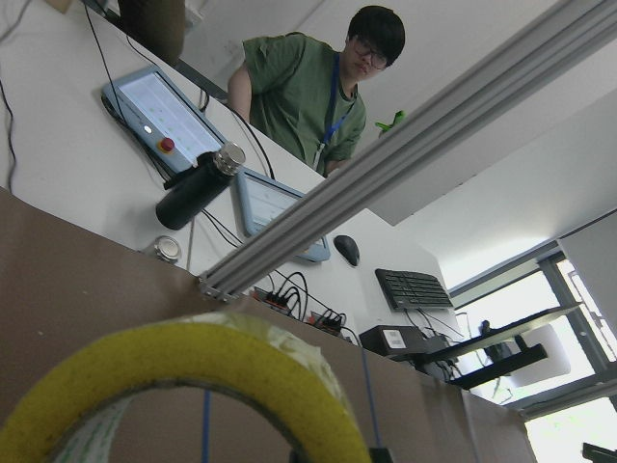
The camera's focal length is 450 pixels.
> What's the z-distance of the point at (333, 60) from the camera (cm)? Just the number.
147.8
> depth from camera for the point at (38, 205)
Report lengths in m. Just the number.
0.693
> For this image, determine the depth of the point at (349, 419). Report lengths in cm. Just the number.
10.1
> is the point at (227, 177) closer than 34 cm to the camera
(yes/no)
No.
